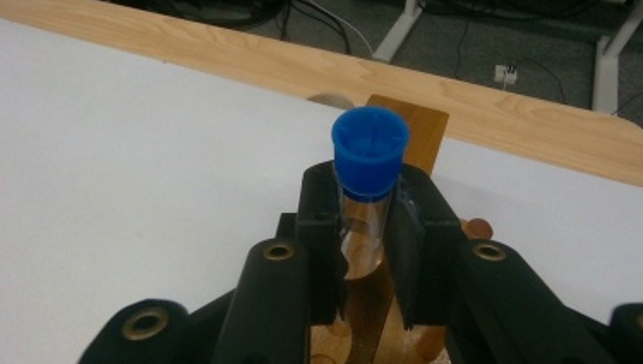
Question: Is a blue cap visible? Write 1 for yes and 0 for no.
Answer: 1

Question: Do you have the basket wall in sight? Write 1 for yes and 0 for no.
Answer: 0

